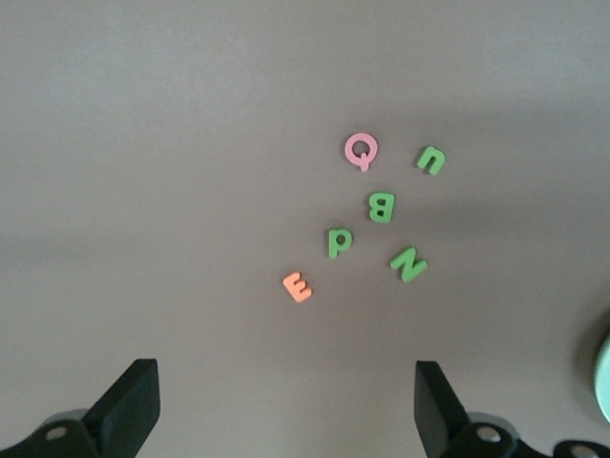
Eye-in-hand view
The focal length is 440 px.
In image terms, the vertical direction the orange letter at (x=296, y=286) must move to reach the green letter at (x=381, y=201) is up.
On the horizontal axis of the image, the gripper is positioned relative to the green letter at (x=381, y=201) on the left.
